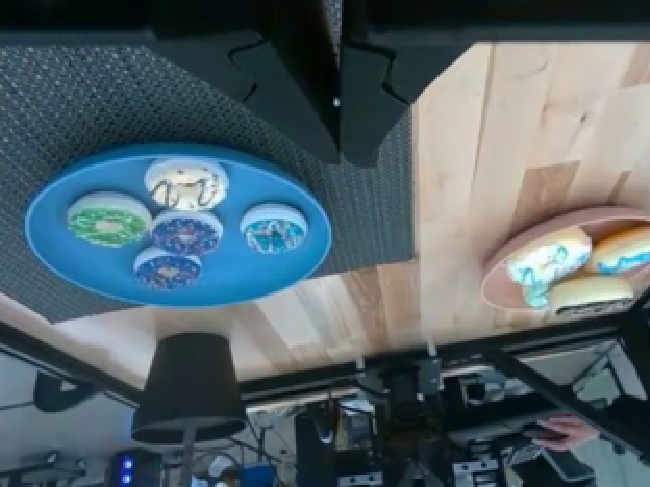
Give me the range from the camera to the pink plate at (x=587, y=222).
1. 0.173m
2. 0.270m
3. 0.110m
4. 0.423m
4

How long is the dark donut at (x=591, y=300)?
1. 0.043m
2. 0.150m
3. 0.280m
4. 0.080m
4

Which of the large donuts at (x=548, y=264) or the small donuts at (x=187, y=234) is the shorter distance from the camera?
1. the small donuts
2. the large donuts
1

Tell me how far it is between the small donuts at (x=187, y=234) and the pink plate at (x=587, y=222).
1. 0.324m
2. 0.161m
1

